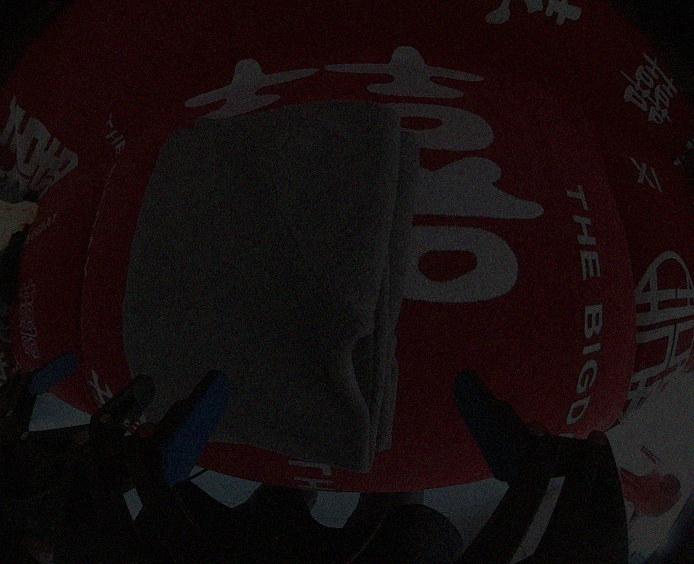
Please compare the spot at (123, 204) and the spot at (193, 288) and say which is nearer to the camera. The spot at (193, 288).
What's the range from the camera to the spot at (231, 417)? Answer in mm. 173 mm.
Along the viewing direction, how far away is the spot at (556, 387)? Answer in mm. 175 mm.
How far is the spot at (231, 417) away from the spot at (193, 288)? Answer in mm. 102 mm.
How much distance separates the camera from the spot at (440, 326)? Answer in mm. 188 mm.
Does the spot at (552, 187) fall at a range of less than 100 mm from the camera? Nope.
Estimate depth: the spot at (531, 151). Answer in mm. 193 mm.
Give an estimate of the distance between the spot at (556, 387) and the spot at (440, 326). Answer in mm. 137 mm.
